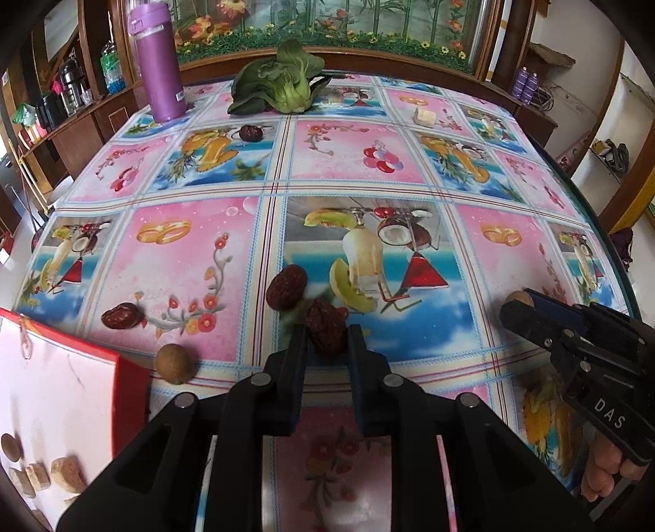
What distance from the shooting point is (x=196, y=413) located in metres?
0.063

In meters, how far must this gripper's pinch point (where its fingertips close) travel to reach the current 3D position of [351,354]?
0.036

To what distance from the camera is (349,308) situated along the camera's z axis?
143 mm

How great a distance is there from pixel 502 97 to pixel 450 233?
1379 mm

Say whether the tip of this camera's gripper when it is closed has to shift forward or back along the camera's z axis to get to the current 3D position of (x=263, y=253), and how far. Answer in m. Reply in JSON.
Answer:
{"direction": "forward", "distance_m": 0.031}

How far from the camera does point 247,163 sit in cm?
21.4

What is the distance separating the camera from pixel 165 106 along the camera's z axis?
0.273 metres

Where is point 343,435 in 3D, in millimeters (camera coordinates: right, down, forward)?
(9, 82, 105)

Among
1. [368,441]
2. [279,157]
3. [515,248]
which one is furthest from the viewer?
[279,157]

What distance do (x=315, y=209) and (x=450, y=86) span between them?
1311 mm

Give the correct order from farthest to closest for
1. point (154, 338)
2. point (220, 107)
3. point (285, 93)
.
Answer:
point (220, 107) → point (285, 93) → point (154, 338)

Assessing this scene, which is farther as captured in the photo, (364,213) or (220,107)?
(220,107)

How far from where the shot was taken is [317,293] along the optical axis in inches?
5.82

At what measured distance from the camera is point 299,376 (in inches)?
3.38

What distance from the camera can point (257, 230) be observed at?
0.560 ft

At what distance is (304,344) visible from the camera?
0.343ft

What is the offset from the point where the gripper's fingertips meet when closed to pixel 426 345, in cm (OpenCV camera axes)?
(5.9, 0.9, 0.2)

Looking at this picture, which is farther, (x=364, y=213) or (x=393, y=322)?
(x=364, y=213)

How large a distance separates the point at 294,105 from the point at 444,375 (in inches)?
12.43

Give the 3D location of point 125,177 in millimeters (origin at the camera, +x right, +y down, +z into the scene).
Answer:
(-232, -107, 210)

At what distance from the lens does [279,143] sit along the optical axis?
0.236 m

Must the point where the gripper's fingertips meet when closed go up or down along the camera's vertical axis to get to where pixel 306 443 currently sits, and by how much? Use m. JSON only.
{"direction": "down", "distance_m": 0.050}

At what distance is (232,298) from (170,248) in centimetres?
6.9

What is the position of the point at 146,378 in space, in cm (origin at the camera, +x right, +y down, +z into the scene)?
(-9.7, 5.9, 10.2)

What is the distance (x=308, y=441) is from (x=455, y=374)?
0.088 metres

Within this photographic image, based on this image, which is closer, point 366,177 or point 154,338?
point 154,338

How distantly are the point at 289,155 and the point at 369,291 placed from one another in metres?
0.156
